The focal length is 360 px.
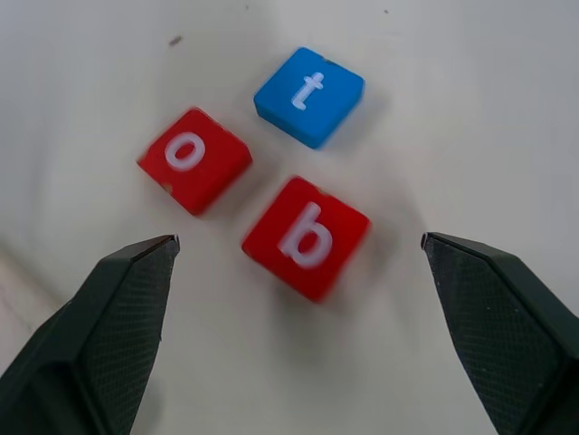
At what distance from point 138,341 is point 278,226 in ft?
0.174

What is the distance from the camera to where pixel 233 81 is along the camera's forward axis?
15.6 centimetres

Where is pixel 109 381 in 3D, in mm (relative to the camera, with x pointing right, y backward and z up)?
(-32, -65, -30)

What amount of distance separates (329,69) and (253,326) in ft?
0.321

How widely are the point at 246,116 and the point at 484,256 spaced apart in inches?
4.15

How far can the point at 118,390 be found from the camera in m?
0.067

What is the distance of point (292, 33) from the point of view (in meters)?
0.161

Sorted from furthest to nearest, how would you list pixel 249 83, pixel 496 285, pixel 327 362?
1. pixel 249 83
2. pixel 327 362
3. pixel 496 285

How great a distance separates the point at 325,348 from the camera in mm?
114

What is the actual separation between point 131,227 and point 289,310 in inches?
2.66

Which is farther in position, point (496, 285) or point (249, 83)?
point (249, 83)

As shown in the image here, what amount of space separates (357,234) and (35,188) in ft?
0.437

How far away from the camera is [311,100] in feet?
0.431

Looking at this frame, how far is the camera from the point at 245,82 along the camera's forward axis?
0.155 meters

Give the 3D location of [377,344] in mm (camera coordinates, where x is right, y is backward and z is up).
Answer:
(29, -112, -40)

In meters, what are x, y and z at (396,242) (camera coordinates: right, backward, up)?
(0.038, -0.123, -0.009)

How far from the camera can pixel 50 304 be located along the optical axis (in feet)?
0.416

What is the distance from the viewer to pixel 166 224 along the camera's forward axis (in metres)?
0.135

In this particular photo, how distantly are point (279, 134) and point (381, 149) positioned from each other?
0.040 m

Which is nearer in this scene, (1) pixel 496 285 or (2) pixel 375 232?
(1) pixel 496 285

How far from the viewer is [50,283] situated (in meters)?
0.131

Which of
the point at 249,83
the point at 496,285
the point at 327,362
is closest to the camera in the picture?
the point at 496,285

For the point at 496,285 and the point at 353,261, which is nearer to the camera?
the point at 496,285
